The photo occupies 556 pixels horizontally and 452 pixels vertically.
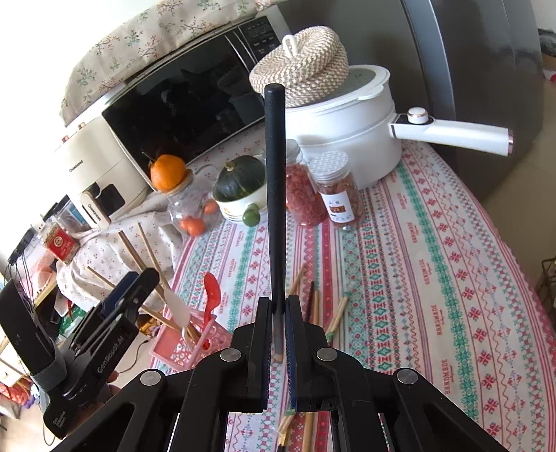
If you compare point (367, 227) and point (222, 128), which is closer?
point (367, 227)

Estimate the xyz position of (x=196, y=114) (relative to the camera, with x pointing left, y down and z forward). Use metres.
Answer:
(0.192, -0.277, 0.529)

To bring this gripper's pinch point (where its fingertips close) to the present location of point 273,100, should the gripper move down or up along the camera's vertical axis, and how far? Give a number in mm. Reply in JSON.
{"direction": "up", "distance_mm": 72}

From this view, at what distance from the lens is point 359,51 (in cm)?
50.8

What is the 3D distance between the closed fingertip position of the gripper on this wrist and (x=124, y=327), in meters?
0.126

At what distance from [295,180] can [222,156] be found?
1.048ft

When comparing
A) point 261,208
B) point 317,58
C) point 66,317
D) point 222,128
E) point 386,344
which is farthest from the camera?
point 66,317

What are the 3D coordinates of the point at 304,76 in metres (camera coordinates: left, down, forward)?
(-0.034, -0.218, 0.307)

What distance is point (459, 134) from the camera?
29.2cm

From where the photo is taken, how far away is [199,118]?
53.7 cm

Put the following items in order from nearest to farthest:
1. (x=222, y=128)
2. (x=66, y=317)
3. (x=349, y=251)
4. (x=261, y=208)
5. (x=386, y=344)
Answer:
(x=386, y=344)
(x=349, y=251)
(x=261, y=208)
(x=222, y=128)
(x=66, y=317)

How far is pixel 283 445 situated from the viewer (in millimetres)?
212

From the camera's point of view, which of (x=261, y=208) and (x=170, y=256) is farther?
(x=170, y=256)

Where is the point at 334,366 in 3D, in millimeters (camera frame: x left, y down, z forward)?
(-15, 37, 63)

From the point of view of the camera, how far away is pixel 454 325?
228mm

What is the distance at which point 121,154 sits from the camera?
0.588 meters

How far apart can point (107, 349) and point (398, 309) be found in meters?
0.299

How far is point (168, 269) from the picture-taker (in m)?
0.713

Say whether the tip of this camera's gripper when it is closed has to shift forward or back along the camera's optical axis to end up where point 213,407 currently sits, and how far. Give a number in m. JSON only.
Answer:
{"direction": "back", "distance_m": 0.080}

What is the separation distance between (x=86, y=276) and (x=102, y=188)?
277 millimetres

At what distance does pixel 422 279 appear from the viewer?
0.289 metres

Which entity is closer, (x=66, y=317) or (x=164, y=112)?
(x=164, y=112)

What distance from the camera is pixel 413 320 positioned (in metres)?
0.259

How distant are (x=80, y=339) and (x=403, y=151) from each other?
601mm

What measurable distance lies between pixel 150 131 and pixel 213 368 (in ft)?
1.926

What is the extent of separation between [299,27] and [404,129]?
0.578m

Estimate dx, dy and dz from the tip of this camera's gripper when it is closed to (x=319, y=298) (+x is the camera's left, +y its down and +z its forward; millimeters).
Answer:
(-54, 52, 211)
